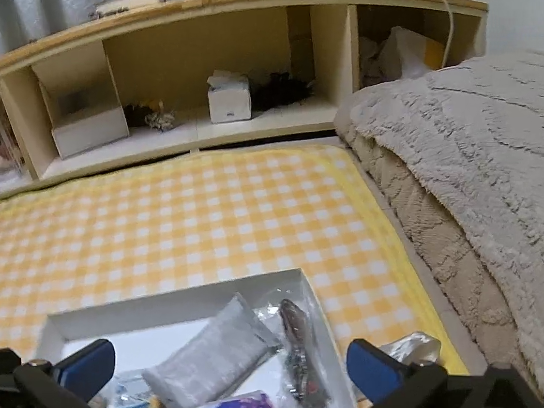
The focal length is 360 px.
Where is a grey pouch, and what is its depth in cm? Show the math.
Location: (214, 363)
Endpoints: (193, 339), (234, 389)
Apparent size = √((234 − 193)² + (389 − 339)²) = 65 px
Actual size ≈ 6.7 cm
Distance from the camera = focal length × actual size ÷ apparent size = 360 × 6.7 ÷ 65 = 37.1 cm
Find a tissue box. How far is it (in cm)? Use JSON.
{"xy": [230, 90], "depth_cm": 70.5}
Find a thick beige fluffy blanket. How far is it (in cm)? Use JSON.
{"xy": [509, 138], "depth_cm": 30.3}
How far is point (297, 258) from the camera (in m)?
0.473
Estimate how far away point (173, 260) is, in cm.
50.2
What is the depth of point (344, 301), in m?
0.416
